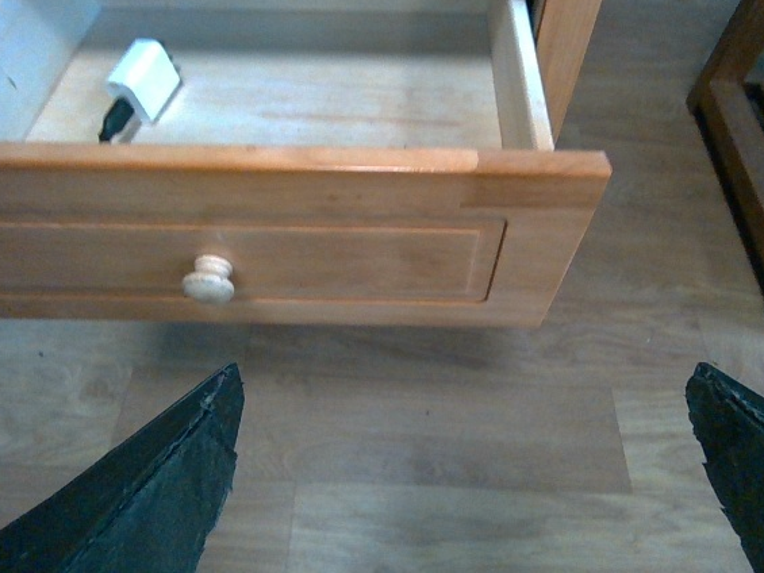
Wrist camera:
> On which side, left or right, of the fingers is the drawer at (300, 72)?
Left
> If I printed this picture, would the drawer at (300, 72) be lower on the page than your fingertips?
No
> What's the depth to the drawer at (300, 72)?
Roughly 0.414 m
